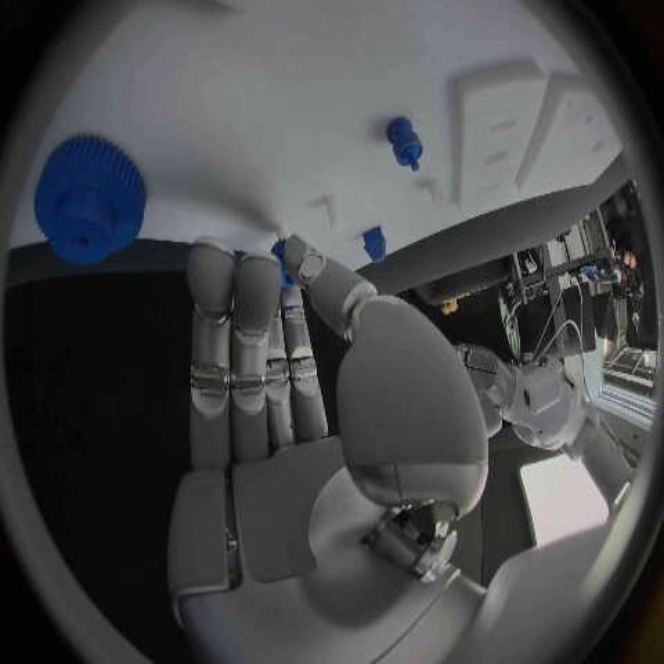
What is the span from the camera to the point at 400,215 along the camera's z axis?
0.488 feet

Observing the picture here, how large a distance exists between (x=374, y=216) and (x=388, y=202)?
18 mm

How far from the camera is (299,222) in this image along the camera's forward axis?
13.1 centimetres

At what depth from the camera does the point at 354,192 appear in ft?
0.37

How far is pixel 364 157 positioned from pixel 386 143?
0.045 feet

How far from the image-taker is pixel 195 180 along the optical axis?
6.7 cm

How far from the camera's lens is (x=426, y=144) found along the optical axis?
75mm

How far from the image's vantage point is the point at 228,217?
103 millimetres

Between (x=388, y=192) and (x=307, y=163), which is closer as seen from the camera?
(x=307, y=163)

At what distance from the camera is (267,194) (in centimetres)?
9.6

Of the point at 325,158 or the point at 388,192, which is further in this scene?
the point at 388,192

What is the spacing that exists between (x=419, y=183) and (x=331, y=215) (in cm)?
6.8

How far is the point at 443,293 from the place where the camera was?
1074mm

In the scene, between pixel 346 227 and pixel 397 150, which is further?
pixel 346 227

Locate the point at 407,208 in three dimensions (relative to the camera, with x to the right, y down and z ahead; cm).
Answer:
(6.9, -8.6, 13.9)

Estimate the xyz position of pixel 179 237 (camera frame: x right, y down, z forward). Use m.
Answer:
(-0.103, -0.053, 0.100)

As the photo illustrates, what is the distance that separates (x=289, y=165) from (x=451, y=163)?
0.10m
